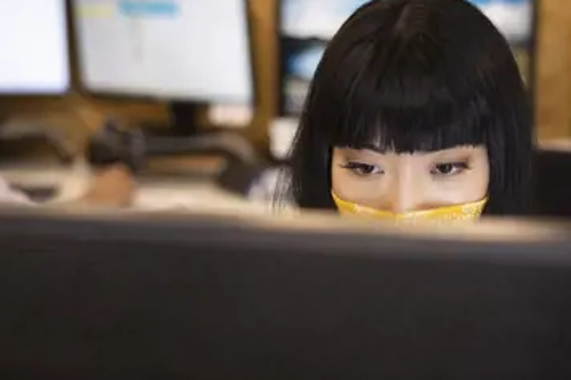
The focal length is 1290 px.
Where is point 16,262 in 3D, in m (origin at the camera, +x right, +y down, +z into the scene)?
(-0.18, 0.05, 0.86)

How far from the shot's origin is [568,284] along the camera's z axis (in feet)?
2.60

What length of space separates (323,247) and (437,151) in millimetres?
649

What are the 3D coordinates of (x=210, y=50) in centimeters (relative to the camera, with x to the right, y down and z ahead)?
(-18, -33, 311)

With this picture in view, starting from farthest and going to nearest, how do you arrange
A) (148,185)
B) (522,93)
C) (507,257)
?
(148,185), (522,93), (507,257)

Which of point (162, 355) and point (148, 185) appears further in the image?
point (148, 185)

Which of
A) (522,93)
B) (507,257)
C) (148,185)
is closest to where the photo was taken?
(507,257)

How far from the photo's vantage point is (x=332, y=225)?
82cm

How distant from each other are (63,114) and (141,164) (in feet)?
1.06

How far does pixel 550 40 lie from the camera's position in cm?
301

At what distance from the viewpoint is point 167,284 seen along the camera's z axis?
0.83m

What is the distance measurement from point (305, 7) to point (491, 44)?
1.54 m

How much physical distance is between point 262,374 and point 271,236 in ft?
0.30

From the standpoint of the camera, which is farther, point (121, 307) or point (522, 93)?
point (522, 93)

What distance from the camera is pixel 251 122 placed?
10.4ft

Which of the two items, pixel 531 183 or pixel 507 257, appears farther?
pixel 531 183

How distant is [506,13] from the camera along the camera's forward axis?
9.72 feet

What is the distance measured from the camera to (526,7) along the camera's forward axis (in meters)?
2.96

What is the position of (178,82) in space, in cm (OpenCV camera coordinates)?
(-26, -26, 315)

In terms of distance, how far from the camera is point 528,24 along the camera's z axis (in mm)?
2973

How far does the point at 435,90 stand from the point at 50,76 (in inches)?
76.5

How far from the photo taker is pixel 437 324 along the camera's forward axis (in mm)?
811

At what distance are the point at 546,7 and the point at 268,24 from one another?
653 mm
